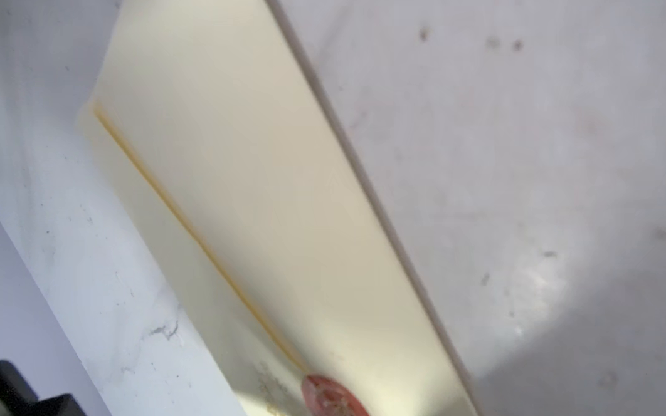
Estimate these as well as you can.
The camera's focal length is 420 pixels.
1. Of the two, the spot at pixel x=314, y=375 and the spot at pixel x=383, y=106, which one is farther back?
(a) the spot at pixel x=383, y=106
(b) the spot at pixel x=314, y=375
b
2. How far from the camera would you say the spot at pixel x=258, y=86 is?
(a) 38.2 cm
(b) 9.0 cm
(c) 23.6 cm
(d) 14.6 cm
b
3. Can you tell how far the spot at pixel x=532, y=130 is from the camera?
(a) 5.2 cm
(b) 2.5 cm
a
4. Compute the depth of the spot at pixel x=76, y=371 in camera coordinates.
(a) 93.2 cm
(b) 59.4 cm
b
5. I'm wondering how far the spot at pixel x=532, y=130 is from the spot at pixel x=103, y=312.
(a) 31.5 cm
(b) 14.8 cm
a
